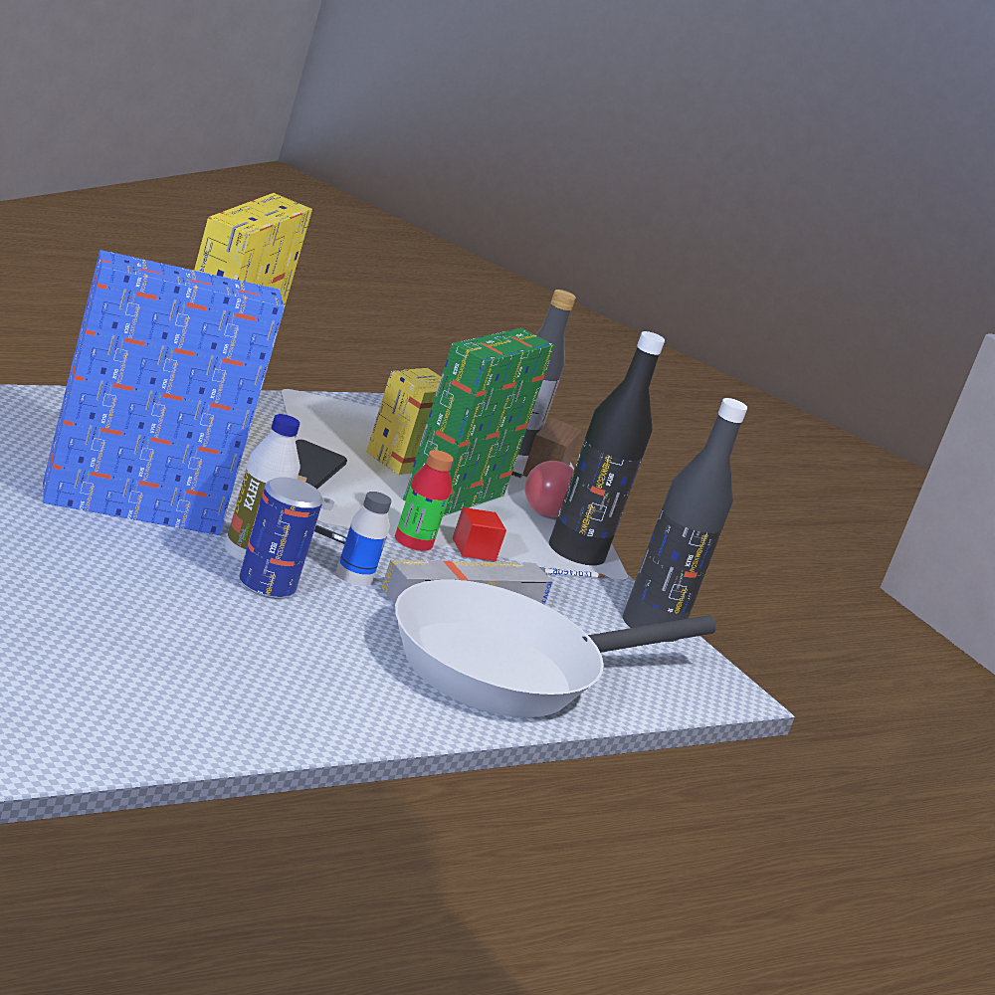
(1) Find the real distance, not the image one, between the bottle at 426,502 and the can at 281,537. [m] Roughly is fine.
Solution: My estimate is 0.3 metres.
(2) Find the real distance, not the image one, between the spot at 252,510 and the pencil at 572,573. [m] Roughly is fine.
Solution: My estimate is 0.5 metres.
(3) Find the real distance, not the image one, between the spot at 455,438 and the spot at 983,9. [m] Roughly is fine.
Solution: My estimate is 3.6 metres.
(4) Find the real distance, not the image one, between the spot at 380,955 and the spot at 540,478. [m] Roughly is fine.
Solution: My estimate is 0.9 metres.
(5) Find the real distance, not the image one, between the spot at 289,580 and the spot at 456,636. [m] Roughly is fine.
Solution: My estimate is 0.2 metres.
